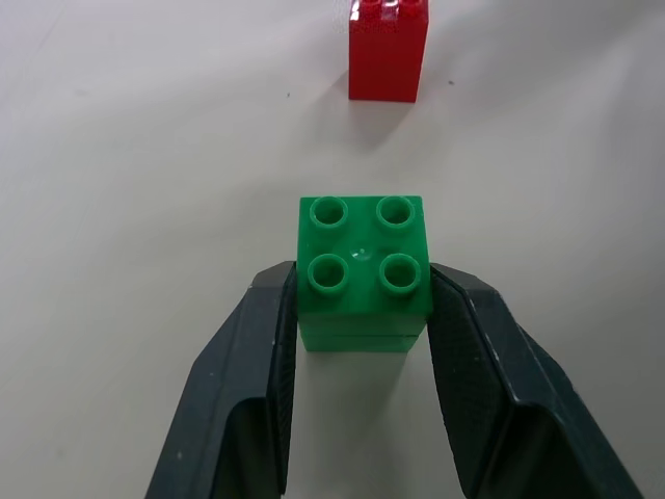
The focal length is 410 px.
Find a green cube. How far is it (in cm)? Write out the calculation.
Position in the image: (364, 260)
Edges: (297, 273), (428, 273)
Apparent size = 428 - 297 = 131 px
Actual size: about 2.9 cm
Depth = focal length * actual size / apparent size = 410 * 2.9 / 131 = 9.1 cm
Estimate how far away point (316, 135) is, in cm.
18.7
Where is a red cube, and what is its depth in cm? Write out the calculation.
Position in the image: (387, 28)
Edges: (349, 50), (423, 50)
Apparent size = 423 - 349 = 74 px
Actual size: about 3.1 cm
Depth = focal length * actual size / apparent size = 410 * 3.1 / 74 = 17.2 cm
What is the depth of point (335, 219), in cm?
10.1
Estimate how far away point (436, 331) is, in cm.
8.8
